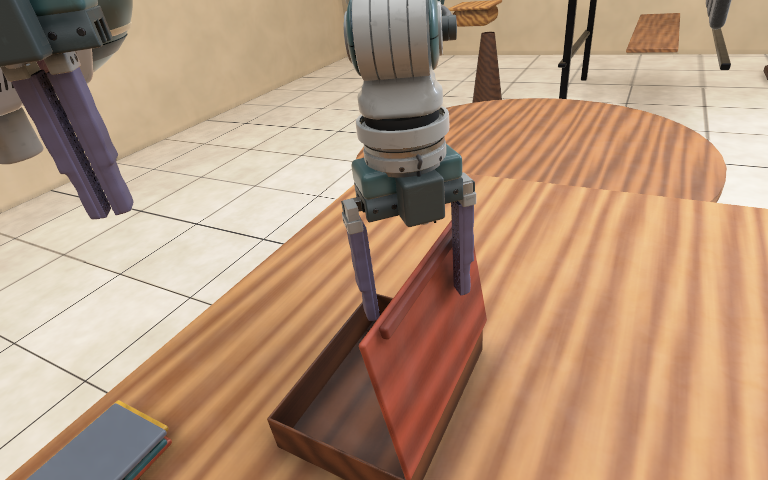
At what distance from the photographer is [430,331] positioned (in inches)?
16.62

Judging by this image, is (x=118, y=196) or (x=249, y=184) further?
(x=249, y=184)

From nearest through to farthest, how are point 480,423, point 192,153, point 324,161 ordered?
point 480,423
point 324,161
point 192,153

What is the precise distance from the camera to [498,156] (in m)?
1.458

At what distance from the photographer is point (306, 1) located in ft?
17.386

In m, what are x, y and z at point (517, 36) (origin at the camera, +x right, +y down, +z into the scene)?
(1.482, -2.259, 5.123)

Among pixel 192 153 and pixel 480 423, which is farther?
pixel 192 153

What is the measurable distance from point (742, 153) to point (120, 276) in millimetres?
3429

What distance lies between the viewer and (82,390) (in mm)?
1658

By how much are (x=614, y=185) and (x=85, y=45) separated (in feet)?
4.057

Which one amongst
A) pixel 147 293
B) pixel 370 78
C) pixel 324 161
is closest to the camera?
pixel 370 78

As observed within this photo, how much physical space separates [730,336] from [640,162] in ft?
2.891

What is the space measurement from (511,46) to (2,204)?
4914 mm

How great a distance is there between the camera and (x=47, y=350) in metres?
1.859

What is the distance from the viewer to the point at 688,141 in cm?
140.1

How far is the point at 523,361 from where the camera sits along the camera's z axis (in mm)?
568

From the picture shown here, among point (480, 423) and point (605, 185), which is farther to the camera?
point (605, 185)

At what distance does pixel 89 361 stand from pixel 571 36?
324.3 cm

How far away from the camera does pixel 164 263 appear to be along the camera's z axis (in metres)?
2.316

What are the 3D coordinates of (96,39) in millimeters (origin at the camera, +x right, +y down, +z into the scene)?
(-167, -117, 269)

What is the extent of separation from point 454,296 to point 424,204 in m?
0.156

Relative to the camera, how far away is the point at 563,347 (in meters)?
0.580

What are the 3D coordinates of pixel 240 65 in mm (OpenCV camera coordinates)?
(-1436, -1746, 4617)
